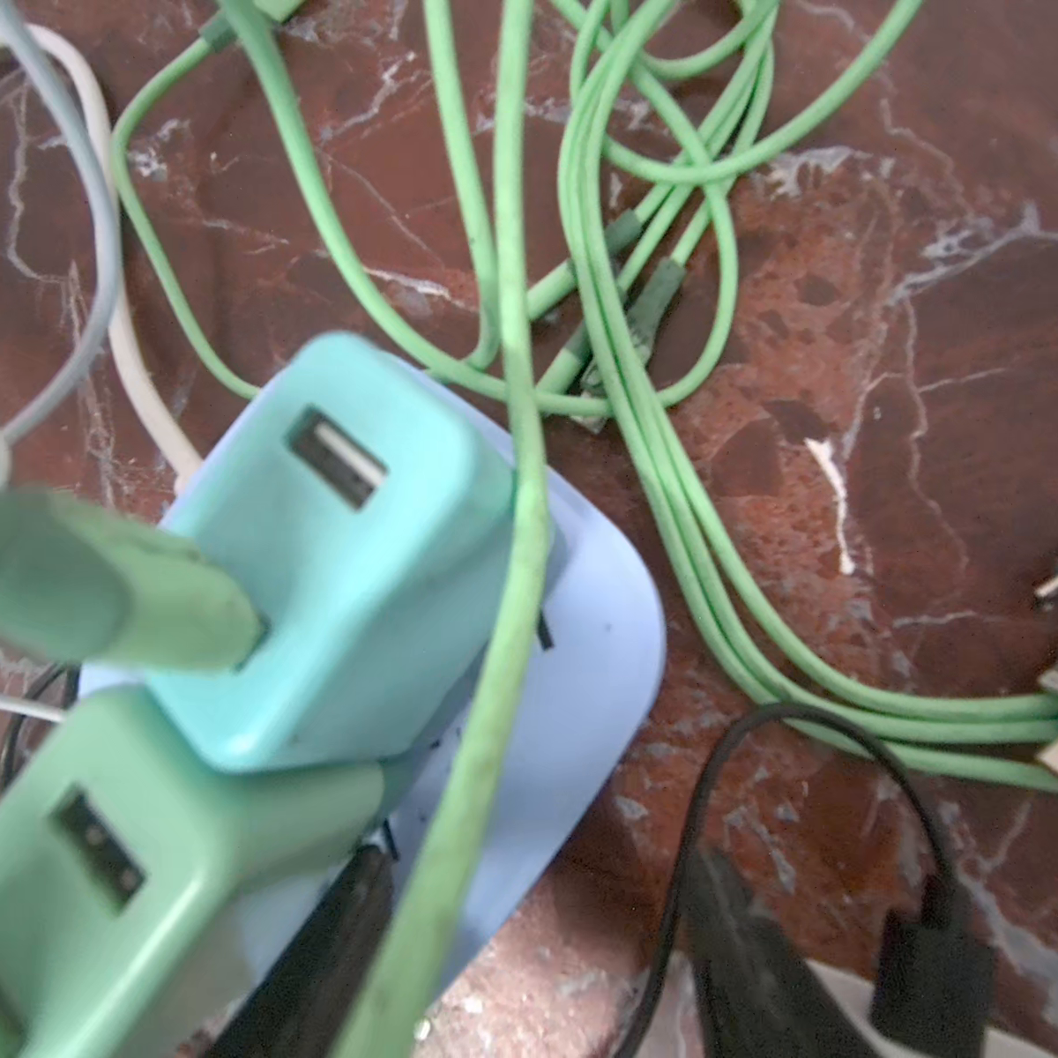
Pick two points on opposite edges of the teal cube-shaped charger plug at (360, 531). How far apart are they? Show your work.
Physical size ≈ 4.0 cm
Edge pixels: (198, 752), (451, 408)
Size in the image = √((451 − 198)² + (752 − 408)²) = 427 px
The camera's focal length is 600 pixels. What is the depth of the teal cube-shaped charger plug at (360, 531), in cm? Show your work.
Distance = focal length × physical size / size in the image = 600 × 4.0 / 427 = 5.6 cm
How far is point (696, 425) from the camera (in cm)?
13.2
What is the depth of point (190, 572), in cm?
5.1
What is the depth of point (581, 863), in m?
0.122
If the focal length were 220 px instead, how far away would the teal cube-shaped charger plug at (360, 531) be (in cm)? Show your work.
Distance = focal length × physical size / size in the image = 220 × 4.0 / 427 = 2.1 cm
